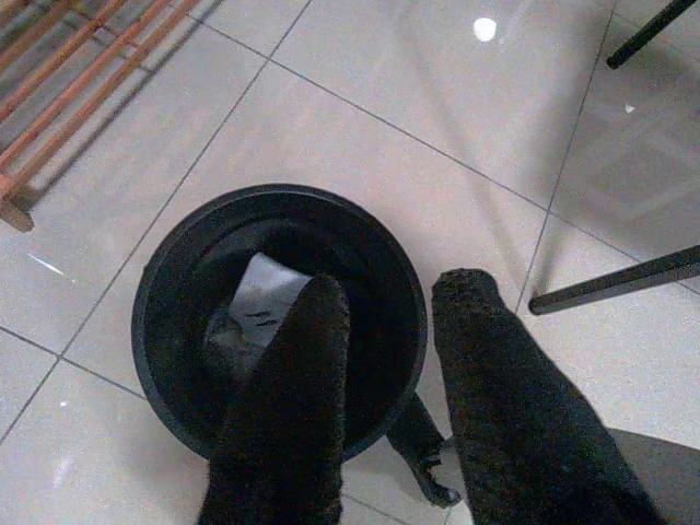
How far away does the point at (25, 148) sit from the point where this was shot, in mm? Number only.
526

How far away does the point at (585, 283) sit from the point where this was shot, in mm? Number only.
612

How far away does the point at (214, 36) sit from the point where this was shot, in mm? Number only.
715

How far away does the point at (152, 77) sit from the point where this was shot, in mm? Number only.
675

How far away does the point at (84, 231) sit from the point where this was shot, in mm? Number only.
596

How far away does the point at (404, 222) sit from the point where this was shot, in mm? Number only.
706

